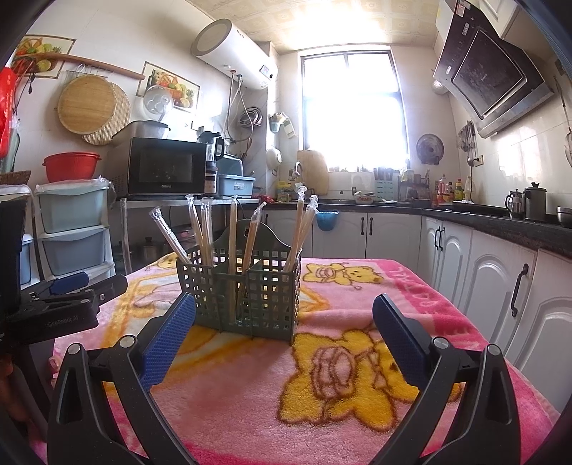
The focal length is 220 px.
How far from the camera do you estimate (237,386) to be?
194 mm

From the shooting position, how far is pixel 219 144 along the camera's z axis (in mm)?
1296

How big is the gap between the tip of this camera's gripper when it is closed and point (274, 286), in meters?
0.151

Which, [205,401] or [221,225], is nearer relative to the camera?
[205,401]

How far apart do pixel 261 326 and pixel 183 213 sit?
4.650ft

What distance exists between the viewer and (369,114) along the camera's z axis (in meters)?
1.963

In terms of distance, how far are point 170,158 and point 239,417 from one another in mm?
1015

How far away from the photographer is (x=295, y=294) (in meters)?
0.278

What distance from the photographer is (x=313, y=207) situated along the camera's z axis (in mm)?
302

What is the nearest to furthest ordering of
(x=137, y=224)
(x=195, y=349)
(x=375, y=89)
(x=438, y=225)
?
(x=195, y=349)
(x=438, y=225)
(x=137, y=224)
(x=375, y=89)

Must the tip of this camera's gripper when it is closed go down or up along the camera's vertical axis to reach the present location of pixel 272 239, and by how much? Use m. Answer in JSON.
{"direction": "up", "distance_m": 0.030}

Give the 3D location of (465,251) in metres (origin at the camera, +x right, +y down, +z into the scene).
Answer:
(0.704, 0.062, 0.635)

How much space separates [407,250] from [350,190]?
882mm

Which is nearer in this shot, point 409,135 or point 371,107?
point 409,135

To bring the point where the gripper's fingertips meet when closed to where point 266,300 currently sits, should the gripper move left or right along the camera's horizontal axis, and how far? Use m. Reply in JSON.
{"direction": "left", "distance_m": 0.024}

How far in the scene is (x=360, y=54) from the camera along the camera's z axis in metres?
1.876

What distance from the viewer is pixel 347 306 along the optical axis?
0.386m

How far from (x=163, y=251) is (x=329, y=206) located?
1.164 meters

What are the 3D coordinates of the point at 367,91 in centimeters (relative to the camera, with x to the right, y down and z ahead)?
(92.7, -159.8, 192.9)

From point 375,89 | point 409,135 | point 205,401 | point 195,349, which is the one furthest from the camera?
point 375,89

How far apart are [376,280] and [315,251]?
3.858 feet

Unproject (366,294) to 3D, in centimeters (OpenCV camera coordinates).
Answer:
(17.4, 12.5, 43.0)

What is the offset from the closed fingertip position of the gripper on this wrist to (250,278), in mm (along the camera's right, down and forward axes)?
(-44, 19, 147)

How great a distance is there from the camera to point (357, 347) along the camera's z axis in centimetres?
26.1

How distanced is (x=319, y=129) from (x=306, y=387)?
242.2 centimetres

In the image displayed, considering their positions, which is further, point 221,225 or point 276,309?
point 221,225

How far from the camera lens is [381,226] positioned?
146.0cm
